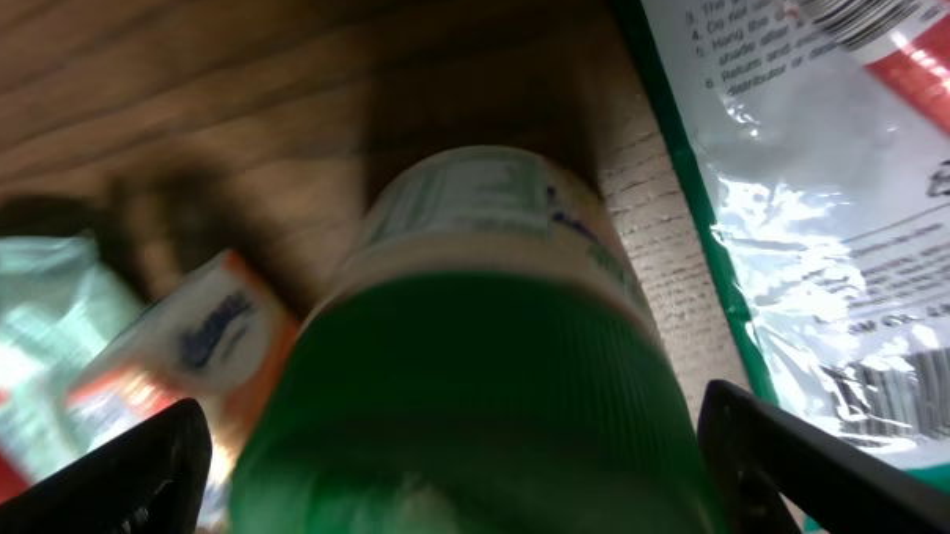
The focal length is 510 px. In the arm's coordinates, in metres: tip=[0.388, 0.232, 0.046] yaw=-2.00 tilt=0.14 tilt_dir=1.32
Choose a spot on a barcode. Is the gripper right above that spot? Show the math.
Barcode: pixel (857, 0)
Going straight down, the gripper lands at: (466, 298)
Offset right in the picture: about 0.064 m
Offset up in the picture: about 0.074 m
Picture right, in the arm's axes = (cos(yaw), sin(yaw)) = (cos(-2.00), sin(-2.00)) = (-0.416, -0.909)
Picture up, in the arm's axes = (-sin(yaw), cos(yaw)) = (0.909, -0.416)
Move = offset right * picture right + offset up * picture up = 0.064 * (-0.416, -0.909) + 0.074 * (0.909, -0.416) = (0.041, -0.089) m
Goal = tip + move = (0.388, 0.232) + (0.041, -0.089) = (0.429, 0.143) m
Length of the move = sqrt(0.041^2 + (-0.089)^2) = 0.098 m
Lined up (within 0.02 m)? 0.098 >= 0.02, so no
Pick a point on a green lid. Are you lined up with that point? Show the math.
Green lid: pixel (475, 413)
Going straight down, the gripper lands at: (466, 298)
Offset right in the picture: about 0.007 m
Offset up in the picture: about 0.032 m (as if seen from straight overhead; perspective puts the point's pixel below the landing spot)
Picture right, in the arm's axes = (cos(yaw), sin(yaw)) = (cos(-2.00), sin(-2.00)) = (-0.416, -0.909)
Picture up, in the arm's axes = (-sin(yaw), cos(yaw)) = (0.909, -0.416)
Move = offset right * picture right + offset up * picture up = 0.007 * (-0.416, -0.909) + 0.032 * (0.909, -0.416) = (0.026, -0.020) m
Goal = tip + move = (0.388, 0.232) + (0.026, -0.020) = (0.414, 0.212) m
Length of the move = sqrt(0.026^2 + (-0.020)^2) = 0.033 m
Lined up (within 0.02 m)? 0.033 >= 0.02, so no
